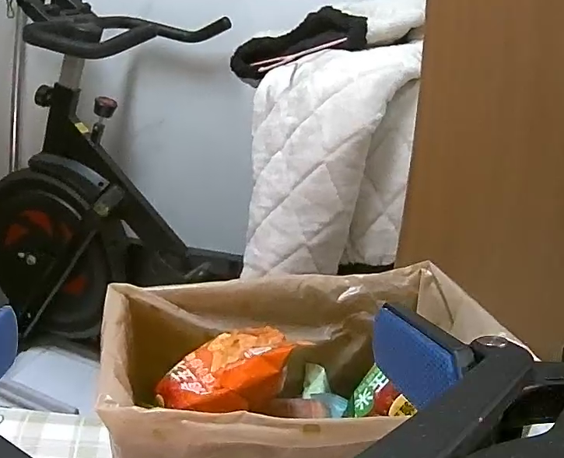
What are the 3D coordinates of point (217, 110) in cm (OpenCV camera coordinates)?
(-16.8, -31.3, 148.5)

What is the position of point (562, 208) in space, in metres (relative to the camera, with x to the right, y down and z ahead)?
(0.382, -0.021, 0.720)

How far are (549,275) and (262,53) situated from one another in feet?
2.325

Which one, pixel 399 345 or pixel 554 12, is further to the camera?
pixel 554 12

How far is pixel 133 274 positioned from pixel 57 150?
1.203 feet

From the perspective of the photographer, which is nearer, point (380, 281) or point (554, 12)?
point (380, 281)

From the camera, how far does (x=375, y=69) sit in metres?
0.922

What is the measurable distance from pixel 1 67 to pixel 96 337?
864 millimetres

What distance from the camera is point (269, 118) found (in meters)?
1.039

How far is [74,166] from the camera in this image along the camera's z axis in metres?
1.321

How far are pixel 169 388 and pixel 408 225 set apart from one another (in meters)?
0.494

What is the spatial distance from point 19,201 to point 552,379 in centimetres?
149.7

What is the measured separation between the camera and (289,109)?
1.005 m

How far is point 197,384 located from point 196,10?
1248 mm

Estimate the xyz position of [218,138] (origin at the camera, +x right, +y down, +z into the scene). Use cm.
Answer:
(-16.7, -24.0, 151.1)

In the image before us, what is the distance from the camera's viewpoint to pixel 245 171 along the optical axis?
4.950 feet

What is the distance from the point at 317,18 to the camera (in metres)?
1.073

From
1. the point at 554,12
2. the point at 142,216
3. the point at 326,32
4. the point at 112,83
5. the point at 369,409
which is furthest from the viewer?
the point at 112,83

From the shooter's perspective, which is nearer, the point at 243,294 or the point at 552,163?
the point at 243,294

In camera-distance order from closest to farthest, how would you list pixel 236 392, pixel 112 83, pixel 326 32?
pixel 236 392 → pixel 326 32 → pixel 112 83

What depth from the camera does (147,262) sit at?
1367 mm

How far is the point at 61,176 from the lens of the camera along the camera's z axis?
1.327 meters

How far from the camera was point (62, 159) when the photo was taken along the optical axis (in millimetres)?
1334
